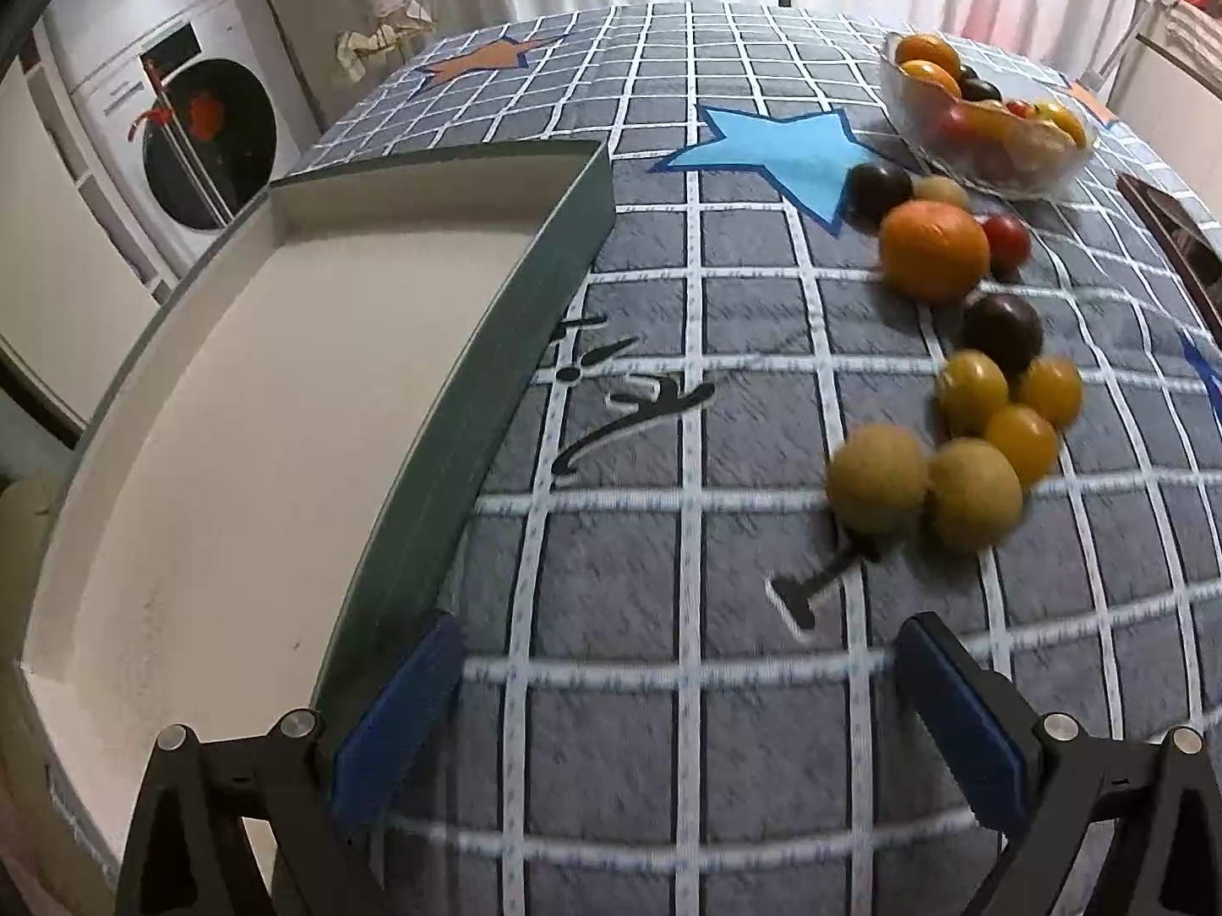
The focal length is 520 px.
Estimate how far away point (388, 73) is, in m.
1.110
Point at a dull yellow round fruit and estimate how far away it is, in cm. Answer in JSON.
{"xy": [880, 467], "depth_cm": 11.1}
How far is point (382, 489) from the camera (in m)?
0.134
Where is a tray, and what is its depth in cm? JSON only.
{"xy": [288, 448], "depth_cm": 14.2}
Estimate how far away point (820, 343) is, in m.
0.153
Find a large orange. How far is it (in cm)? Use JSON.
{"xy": [935, 250], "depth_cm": 14.0}
